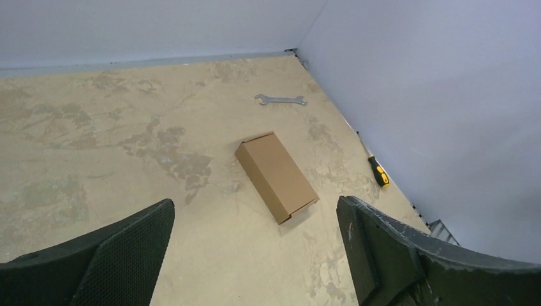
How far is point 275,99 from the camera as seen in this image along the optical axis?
0.77 metres

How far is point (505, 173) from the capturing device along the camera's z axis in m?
0.66

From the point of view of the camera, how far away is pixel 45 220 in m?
0.39

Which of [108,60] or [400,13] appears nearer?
[108,60]

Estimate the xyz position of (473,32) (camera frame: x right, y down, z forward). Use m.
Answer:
(0.459, -0.284, 0.627)

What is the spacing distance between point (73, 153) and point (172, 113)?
198 mm

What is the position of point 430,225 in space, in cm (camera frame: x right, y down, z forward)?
(46.0, 20.9, 80.4)

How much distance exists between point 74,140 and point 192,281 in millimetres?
311

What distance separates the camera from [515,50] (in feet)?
1.92

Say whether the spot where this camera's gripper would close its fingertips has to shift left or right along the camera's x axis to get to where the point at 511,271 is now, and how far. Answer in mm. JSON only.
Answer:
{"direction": "right", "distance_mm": 47}

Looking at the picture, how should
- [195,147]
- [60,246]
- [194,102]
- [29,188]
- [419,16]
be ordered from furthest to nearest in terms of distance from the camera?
[419,16], [194,102], [195,147], [29,188], [60,246]

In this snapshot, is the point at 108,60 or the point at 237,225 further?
the point at 108,60

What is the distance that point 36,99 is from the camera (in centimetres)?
47.0

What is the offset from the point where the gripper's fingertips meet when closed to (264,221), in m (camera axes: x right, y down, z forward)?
(-0.013, 0.108, 0.401)

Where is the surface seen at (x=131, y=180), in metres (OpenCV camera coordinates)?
(-0.248, 0.043, 0.472)

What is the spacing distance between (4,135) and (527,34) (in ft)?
3.22

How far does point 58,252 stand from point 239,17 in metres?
0.75

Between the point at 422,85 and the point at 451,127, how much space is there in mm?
136

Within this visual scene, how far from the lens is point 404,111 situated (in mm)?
791

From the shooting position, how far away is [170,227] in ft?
0.45

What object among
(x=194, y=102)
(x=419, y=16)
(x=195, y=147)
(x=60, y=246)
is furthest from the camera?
(x=419, y=16)

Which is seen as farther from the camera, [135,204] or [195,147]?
[195,147]

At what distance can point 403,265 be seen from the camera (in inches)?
3.10

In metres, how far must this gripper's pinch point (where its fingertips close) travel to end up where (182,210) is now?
0.38

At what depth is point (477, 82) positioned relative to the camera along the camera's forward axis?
64.8 centimetres

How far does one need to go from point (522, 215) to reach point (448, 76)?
15.10 inches

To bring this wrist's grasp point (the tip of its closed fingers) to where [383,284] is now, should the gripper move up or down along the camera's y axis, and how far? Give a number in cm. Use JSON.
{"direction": "down", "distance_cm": 1.9}
